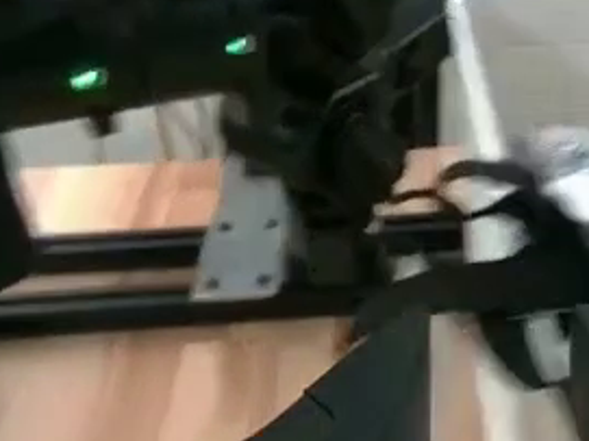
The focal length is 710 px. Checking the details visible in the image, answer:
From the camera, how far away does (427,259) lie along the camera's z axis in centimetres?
44.5

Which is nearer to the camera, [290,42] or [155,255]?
[290,42]

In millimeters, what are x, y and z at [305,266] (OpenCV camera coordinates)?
(8, 28, 437)

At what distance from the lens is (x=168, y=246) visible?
1.586 feet

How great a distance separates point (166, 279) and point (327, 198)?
0.433 feet

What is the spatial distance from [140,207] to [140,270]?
2.86 inches

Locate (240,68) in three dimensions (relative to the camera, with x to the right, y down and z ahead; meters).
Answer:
(-0.021, -0.063, 0.302)

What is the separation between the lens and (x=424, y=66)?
42.0cm

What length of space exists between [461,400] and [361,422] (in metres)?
0.328

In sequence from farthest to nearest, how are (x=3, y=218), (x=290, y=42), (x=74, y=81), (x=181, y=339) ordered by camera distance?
(x=181, y=339), (x=290, y=42), (x=74, y=81), (x=3, y=218)

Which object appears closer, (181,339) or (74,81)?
(74,81)

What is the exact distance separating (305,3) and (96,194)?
0.289 meters

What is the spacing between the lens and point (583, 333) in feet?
0.308

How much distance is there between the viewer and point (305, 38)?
32.3 cm

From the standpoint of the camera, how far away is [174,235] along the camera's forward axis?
1.609 feet

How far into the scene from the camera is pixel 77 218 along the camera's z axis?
0.534 meters

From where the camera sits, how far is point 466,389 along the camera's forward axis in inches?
14.97

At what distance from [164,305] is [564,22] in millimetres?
282

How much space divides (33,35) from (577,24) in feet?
0.674

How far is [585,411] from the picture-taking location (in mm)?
92

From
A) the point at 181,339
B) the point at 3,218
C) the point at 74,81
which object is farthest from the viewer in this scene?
the point at 181,339

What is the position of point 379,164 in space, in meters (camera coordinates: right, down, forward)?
(0.046, -0.030, 0.373)

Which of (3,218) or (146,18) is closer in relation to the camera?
(3,218)
